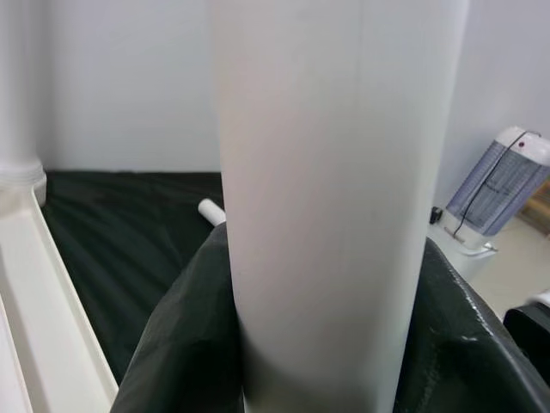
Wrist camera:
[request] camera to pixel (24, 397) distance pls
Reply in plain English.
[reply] Around 264 millimeters.
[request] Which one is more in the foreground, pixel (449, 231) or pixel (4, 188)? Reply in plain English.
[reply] Pixel (4, 188), I think.
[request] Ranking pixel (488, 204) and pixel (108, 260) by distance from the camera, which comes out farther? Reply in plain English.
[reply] Pixel (488, 204) lies farther out.
